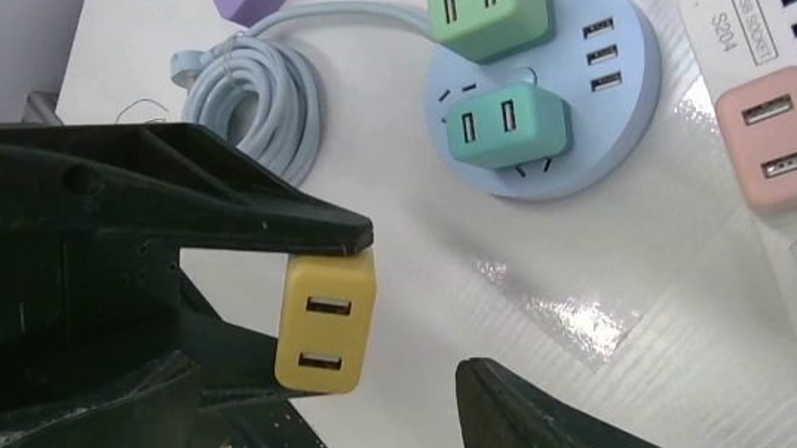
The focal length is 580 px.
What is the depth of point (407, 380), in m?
0.361
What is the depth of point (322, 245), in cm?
16.2
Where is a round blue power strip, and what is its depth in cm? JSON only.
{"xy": [622, 98], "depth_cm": 24.5}
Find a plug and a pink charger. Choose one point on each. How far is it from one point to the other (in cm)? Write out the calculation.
Plug: at (327, 319), depth ≈ 16.3 cm
Pink charger: at (771, 135), depth ≈ 17.7 cm
Difference across the image ≈ 14.7 cm
Depth difference = 17.7 − 16.3 = 1.4 cm
Total distance = √(difference across the image² + depth difference²) = √(14.7² + 1.4²) = 14.8 cm
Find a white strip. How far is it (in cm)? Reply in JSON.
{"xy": [741, 9], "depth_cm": 21.6}
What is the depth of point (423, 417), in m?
0.356
